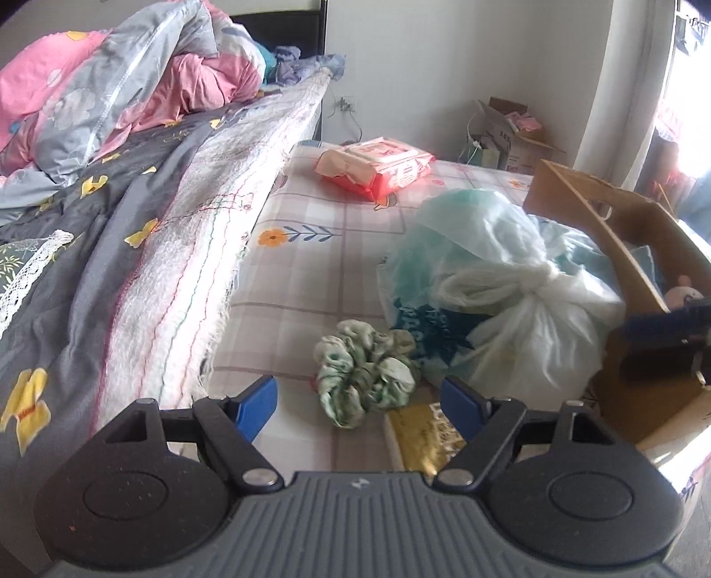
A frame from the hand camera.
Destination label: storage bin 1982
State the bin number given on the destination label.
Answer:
Bin 1982
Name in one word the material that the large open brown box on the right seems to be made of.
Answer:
Cardboard
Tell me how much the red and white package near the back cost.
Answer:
I can't tell what the package cost from a photo.
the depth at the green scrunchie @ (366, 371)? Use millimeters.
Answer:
242 millimetres
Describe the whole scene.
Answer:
A two-fingered black gripper with blue tips is over a light patterned cloth surface holding a green gathered fabric ring, a gold-coloured item, a tied plastic bag and a red and white package. A large open cardboard box stands on the right. On the left are dark floral bedding and a heap of pink and grey fabric.
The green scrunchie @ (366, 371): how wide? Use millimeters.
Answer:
79 millimetres
